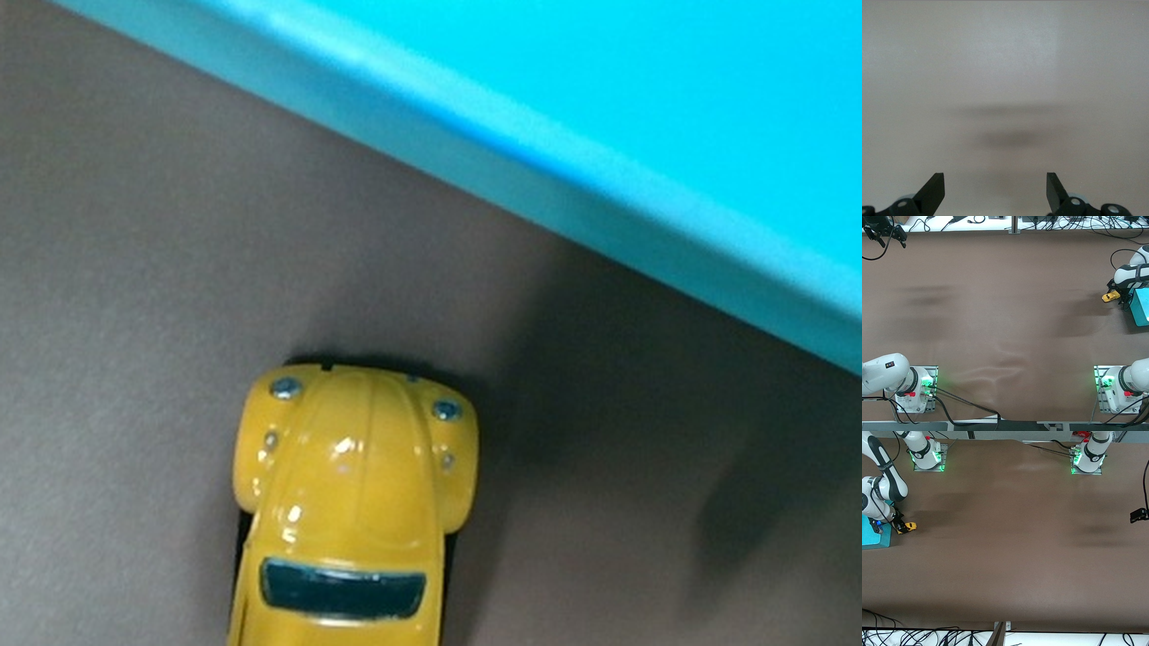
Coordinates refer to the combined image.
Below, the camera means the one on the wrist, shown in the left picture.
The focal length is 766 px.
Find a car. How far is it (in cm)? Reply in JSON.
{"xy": [346, 603], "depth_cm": 14.1}
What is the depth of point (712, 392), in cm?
17.8
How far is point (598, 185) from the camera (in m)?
0.114
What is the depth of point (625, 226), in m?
0.130
